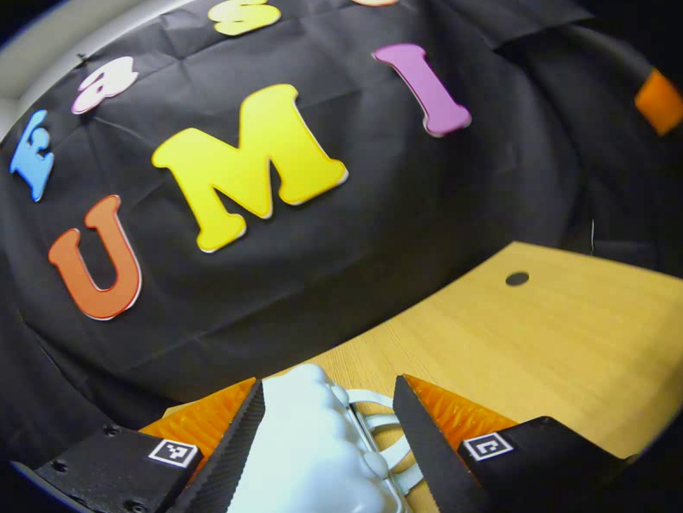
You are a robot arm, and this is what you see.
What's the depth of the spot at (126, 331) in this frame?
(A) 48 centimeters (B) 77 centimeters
A

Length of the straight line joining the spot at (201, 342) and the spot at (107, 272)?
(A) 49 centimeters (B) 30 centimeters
B

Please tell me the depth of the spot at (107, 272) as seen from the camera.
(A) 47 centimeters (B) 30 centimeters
A

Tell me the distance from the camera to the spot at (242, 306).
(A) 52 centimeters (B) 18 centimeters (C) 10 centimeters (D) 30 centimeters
A

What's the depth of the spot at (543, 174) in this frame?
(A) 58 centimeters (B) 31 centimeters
A

